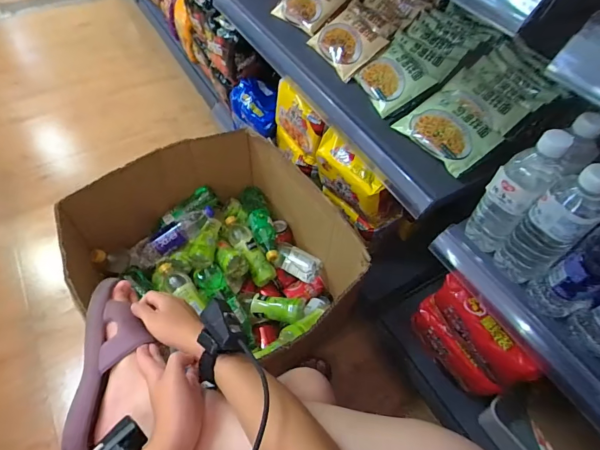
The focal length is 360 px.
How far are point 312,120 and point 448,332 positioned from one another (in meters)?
0.573

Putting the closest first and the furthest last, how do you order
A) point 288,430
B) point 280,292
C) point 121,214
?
1. point 288,430
2. point 121,214
3. point 280,292

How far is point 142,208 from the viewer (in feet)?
2.993

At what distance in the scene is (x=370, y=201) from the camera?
31.70 inches

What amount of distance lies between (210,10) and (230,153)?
53.5 centimetres

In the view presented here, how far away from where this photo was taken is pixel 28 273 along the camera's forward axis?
3.503 ft

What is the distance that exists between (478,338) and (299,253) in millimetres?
527

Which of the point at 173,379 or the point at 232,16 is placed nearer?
the point at 173,379

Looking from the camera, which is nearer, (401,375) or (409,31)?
(409,31)

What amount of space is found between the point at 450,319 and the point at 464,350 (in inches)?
2.91

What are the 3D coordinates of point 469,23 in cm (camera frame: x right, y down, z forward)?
(38.0, -45.0, 81.1)

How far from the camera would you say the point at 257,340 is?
3.006 feet

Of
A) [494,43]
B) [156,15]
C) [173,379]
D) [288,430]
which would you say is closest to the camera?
[288,430]

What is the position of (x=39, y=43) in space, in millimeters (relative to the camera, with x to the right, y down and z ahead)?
(-1257, -876, 1748)

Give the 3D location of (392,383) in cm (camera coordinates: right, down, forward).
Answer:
(24.4, 42.2, 96.1)

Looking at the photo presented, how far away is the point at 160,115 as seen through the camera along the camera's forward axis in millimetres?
1559

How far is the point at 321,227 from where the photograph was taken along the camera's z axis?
90.4cm

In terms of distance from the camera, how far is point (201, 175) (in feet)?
3.244

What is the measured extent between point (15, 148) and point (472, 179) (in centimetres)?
157.2

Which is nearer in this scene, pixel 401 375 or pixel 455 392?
pixel 455 392

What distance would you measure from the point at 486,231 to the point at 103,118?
61.58 inches

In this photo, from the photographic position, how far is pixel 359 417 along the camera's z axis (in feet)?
1.310

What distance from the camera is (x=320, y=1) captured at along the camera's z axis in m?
0.921
